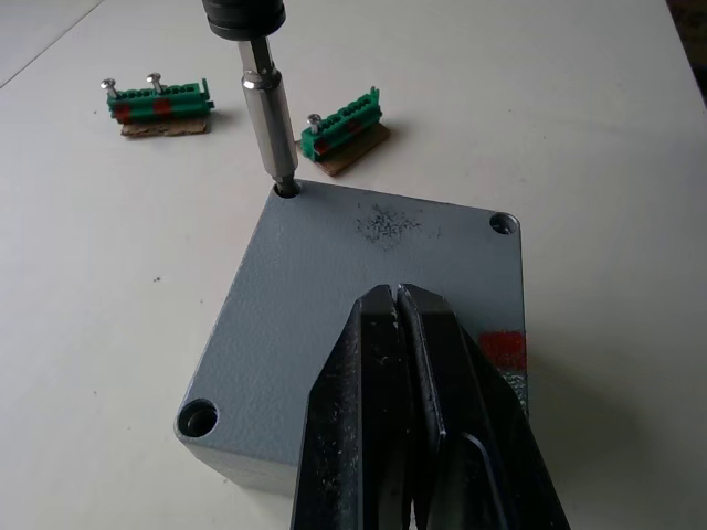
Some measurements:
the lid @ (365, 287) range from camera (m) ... 0.10
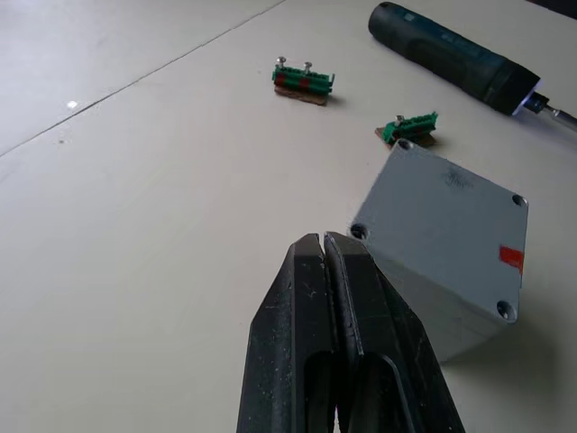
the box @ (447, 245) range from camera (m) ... 0.14
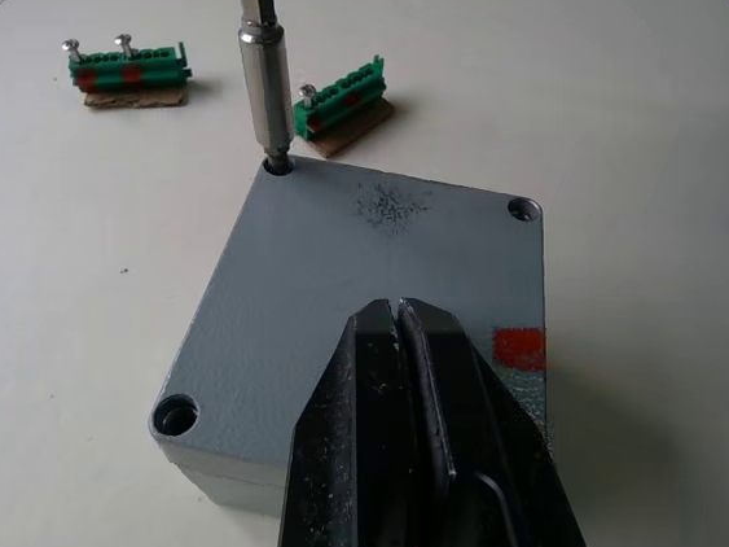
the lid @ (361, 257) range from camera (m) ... 0.12
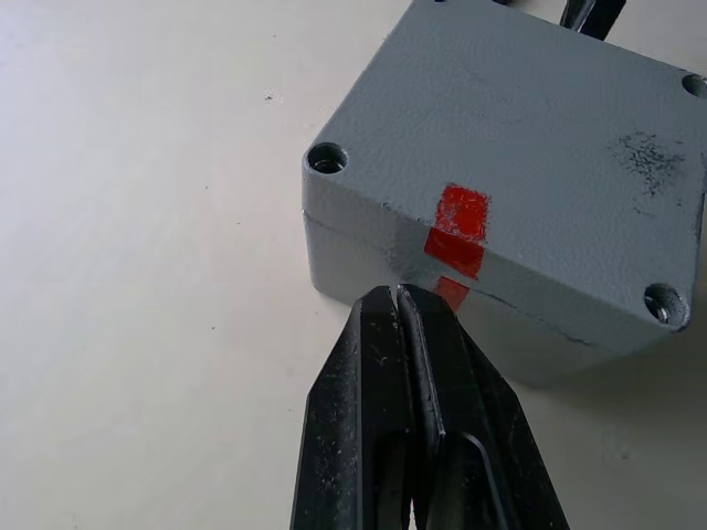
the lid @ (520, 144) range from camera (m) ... 0.09
